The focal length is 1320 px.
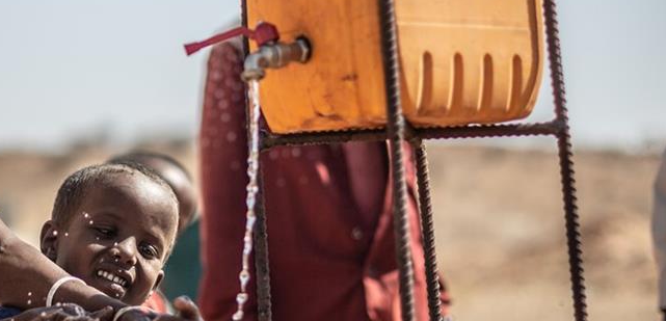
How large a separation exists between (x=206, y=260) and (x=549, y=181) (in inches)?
1065

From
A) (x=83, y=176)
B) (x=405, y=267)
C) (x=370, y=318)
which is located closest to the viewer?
(x=405, y=267)

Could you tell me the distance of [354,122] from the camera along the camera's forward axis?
8.72 ft

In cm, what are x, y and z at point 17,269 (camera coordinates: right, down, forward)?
(-71, 24, 291)

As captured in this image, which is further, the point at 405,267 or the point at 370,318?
the point at 370,318

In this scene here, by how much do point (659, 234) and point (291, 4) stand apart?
209 centimetres

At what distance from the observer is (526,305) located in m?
17.0

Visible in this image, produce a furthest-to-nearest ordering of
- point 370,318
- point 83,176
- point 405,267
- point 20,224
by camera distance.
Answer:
point 20,224 → point 370,318 → point 83,176 → point 405,267

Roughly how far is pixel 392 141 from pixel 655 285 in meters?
15.9

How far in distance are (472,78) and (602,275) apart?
1565cm

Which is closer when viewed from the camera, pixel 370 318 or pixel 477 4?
pixel 477 4

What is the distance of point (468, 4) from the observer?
2653 millimetres

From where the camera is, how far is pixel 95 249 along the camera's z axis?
3.20 meters

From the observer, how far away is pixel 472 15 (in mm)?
2653

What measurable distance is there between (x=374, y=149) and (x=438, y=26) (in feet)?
5.57

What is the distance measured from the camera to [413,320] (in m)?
2.53

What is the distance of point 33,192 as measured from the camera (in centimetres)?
3367

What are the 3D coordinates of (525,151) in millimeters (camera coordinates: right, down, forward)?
(4716, -222, 33242)

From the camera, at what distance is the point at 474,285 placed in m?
18.9

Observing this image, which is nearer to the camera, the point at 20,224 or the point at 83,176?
the point at 83,176

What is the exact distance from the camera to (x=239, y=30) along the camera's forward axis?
8.73 ft

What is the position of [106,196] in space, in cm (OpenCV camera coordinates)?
(-56, 9, 325)

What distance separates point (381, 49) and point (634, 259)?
1639cm
